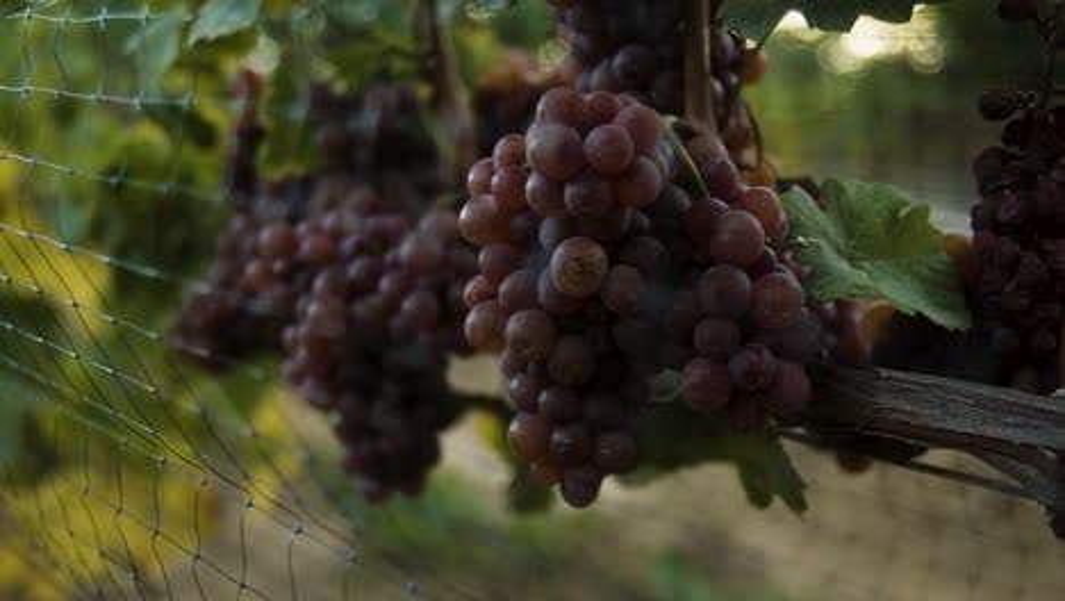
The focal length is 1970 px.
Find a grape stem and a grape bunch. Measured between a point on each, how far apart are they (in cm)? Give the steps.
Grape stem: pixel (683, 153), depth: about 61.8 cm
Grape bunch: pixel (570, 281), depth: about 60.1 cm
Offset across the image: about 5.4 cm
Depth offset = 61.8 - 60.1 = 1.7 cm
Distance = sqrt(offset across the image^2 + depth offset^2) = sqrt(5.4^2 + 1.7^2) = 5.7 cm
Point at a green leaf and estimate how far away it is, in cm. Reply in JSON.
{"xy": [874, 251], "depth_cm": 65.8}
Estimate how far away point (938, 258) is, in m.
0.657
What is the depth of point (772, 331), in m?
0.612
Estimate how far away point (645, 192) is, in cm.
59.6
